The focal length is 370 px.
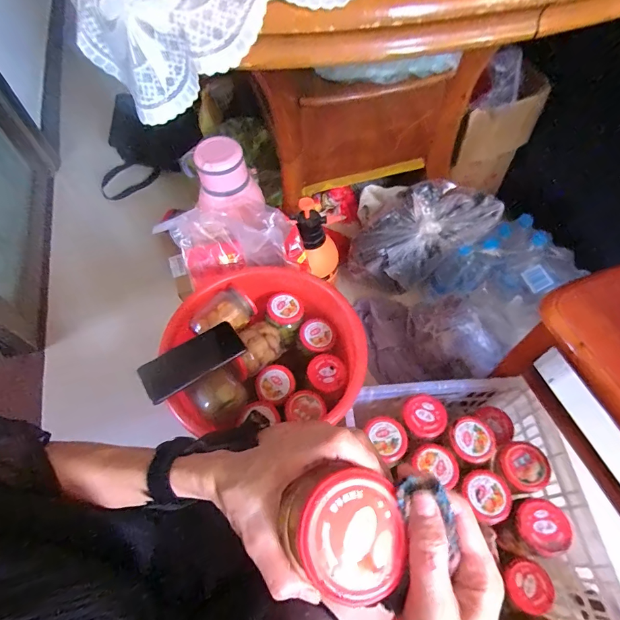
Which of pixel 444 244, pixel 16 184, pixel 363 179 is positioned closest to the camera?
pixel 444 244

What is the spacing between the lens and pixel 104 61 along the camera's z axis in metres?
0.391

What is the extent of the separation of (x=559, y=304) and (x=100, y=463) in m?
0.579

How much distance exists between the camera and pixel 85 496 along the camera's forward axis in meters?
0.330

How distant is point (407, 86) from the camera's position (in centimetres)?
77.3

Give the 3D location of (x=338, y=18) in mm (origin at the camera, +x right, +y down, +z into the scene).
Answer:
(24, -249, 314)

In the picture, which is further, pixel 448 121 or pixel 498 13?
pixel 448 121

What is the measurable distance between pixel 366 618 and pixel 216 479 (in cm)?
25.5

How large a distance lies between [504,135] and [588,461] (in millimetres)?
756

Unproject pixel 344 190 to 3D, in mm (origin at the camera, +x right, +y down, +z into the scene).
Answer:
(92, -318, 983)

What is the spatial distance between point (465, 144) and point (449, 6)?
64.7 cm

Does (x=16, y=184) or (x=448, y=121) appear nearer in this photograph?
(x=448, y=121)

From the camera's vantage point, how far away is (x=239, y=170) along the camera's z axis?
77.1 centimetres

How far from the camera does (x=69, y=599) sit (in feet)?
1.059

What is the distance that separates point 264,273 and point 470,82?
60.4 cm

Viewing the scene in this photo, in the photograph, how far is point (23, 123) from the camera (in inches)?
53.24

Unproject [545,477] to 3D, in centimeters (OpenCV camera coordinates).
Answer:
(36.2, 25.7, 56.5)

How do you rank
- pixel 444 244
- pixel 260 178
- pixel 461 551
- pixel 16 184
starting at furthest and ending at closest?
1. pixel 16 184
2. pixel 260 178
3. pixel 444 244
4. pixel 461 551

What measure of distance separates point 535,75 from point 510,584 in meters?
1.023

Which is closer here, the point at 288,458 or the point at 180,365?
the point at 288,458

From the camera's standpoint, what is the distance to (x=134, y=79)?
363 mm

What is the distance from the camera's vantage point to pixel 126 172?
132.0cm

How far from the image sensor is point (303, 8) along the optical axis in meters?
0.311
